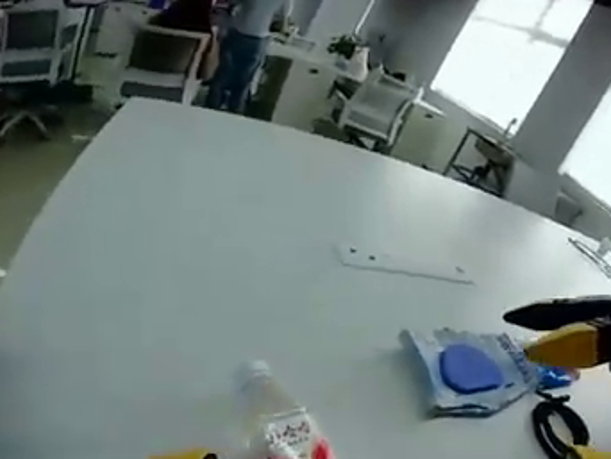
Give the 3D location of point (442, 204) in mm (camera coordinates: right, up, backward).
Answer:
(365, 74, -967)

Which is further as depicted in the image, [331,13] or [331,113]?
[331,13]

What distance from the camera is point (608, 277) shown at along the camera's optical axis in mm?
1133

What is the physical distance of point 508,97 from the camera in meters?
3.223

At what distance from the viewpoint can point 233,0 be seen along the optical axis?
243.4 centimetres

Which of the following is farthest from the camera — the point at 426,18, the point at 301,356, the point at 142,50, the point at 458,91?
the point at 426,18

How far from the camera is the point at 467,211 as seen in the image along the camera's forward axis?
99.6 cm

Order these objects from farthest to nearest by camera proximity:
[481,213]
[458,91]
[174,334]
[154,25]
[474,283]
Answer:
[458,91] → [154,25] → [481,213] → [474,283] → [174,334]

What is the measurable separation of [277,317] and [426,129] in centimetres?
339.4

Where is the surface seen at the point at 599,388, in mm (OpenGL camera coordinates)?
(523, -276, -476)

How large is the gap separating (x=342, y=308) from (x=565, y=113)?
10.245 feet

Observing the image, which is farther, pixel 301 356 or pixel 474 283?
pixel 474 283

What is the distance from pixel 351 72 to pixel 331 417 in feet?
10.788

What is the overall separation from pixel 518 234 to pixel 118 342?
43.53 inches

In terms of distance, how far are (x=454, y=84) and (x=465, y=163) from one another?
4.624ft

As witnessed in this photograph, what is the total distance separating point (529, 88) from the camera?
9.738 ft

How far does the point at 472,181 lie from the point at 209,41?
2449 mm

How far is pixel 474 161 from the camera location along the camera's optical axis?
3.186 m

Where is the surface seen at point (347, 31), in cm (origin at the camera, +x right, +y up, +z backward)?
(50.5, 328.0, -555.5)

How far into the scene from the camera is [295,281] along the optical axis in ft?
1.573

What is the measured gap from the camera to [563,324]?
0.256 meters

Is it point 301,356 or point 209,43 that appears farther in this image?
point 209,43

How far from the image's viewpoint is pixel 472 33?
3.891 metres
